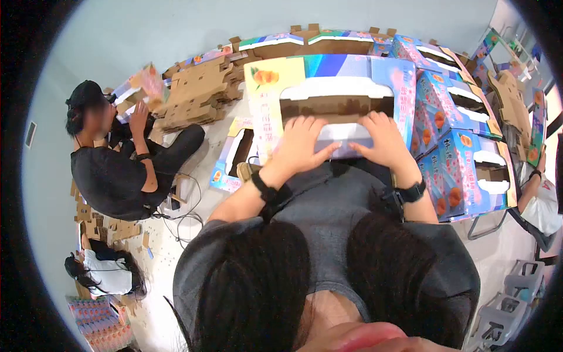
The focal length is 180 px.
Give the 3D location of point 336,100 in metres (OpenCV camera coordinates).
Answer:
(0.107, -0.194, 0.437)

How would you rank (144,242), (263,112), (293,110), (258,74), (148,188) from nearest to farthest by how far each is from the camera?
(258,74) < (263,112) < (293,110) < (148,188) < (144,242)

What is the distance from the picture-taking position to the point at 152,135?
44.43 inches

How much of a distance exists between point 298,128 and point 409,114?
0.915ft

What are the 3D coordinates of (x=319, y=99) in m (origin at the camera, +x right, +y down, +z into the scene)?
(0.060, -0.192, 0.434)

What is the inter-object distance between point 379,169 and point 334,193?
132mm

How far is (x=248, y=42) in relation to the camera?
1032 millimetres

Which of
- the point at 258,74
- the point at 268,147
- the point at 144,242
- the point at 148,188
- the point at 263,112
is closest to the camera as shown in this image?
the point at 258,74

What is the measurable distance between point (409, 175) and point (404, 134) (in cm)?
15.0

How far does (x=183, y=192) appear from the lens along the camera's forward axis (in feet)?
3.240

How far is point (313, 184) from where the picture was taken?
1.496 ft

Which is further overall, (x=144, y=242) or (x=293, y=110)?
(x=144, y=242)

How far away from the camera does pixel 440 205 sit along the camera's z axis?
0.438m

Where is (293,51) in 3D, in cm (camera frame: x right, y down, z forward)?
(-2.0, -93.6, 114.1)

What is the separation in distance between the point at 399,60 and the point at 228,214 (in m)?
0.507

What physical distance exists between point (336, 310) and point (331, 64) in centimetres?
41.5

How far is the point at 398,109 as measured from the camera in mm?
354

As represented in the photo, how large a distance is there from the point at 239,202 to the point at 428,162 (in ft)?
2.069

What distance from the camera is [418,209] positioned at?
29.7 centimetres

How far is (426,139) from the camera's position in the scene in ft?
1.713

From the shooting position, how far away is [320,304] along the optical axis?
159 mm

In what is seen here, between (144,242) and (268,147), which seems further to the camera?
(144,242)

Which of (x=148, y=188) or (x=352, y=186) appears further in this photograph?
(x=148, y=188)
